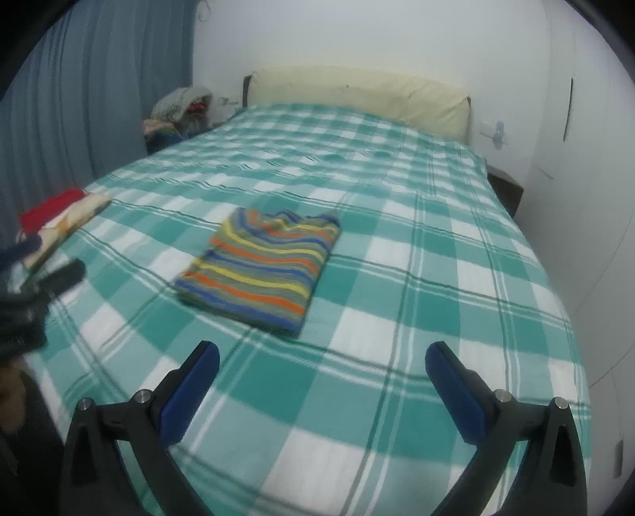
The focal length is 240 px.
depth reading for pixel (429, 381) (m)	0.229
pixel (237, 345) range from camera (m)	0.255
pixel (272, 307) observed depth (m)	0.284
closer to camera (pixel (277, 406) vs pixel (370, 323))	pixel (277, 406)
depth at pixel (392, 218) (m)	0.481
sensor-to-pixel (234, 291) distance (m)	0.304
